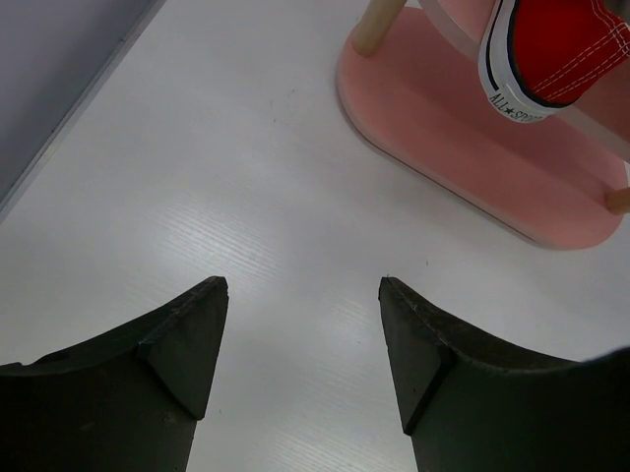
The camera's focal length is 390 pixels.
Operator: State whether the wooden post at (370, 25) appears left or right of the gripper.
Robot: Right
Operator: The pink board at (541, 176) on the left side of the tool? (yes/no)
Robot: No
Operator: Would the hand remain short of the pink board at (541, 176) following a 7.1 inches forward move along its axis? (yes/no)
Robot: Yes
